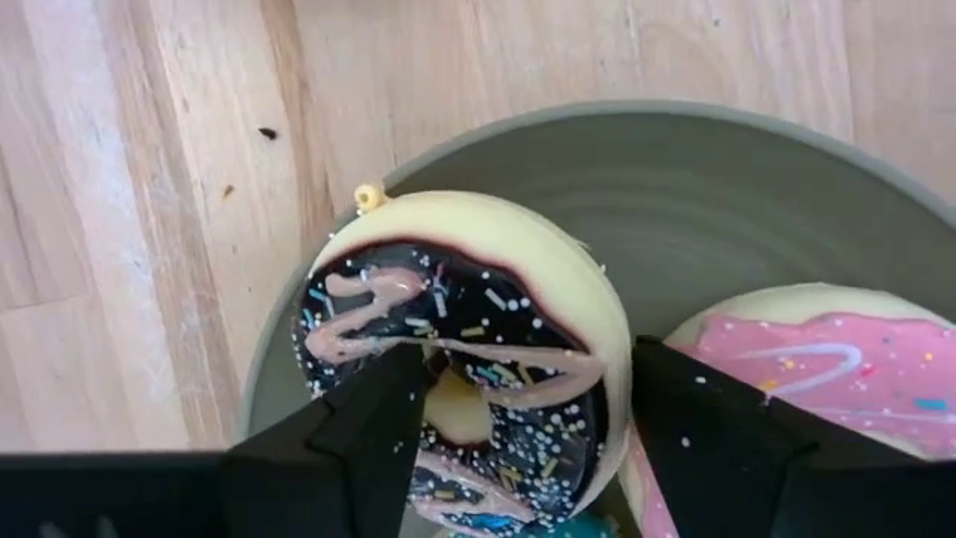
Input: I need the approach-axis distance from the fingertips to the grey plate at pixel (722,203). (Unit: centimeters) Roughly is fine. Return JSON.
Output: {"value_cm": 1}
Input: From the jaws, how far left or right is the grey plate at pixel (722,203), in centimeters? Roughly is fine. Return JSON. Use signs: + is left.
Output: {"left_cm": -4}
